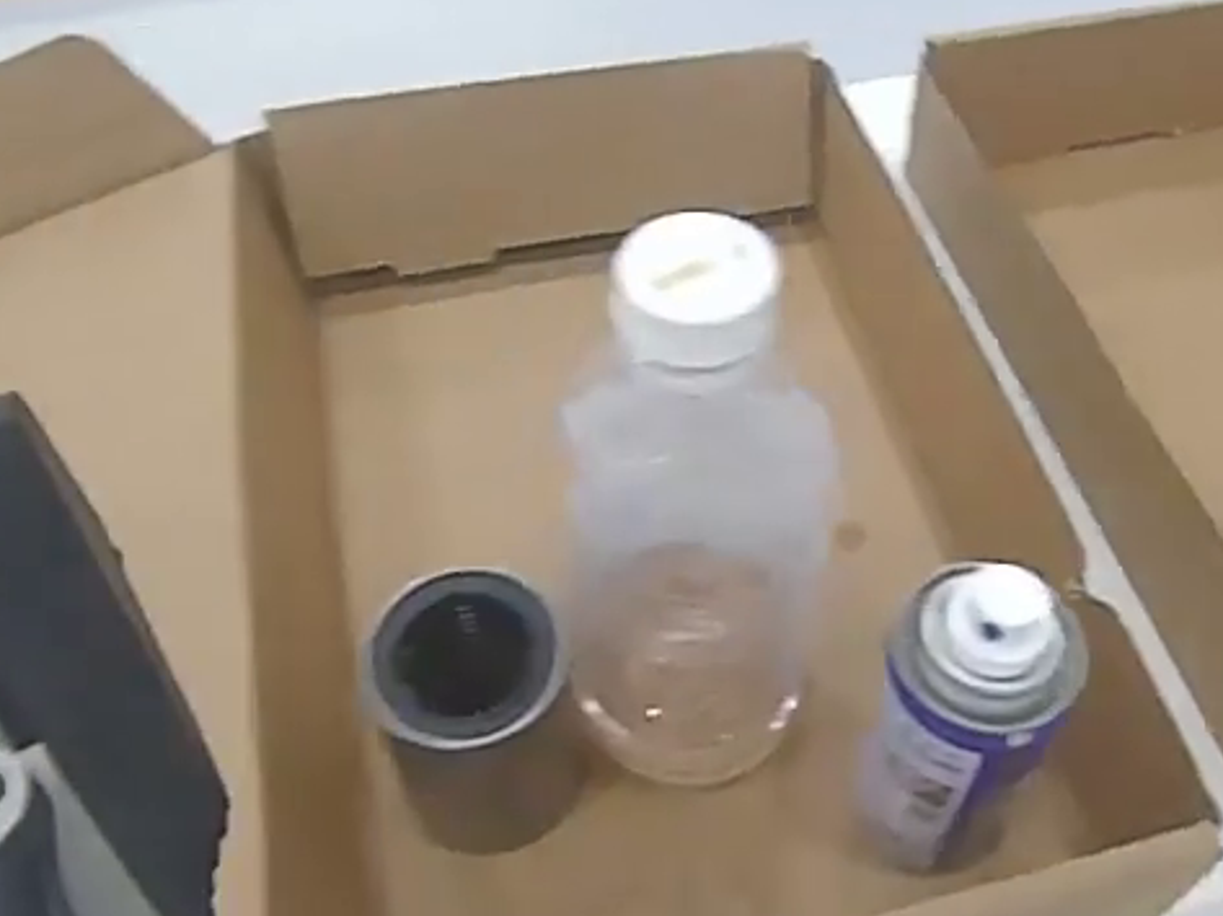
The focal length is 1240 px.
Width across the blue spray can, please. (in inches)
1.6 inches.

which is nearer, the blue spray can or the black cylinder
The blue spray can.

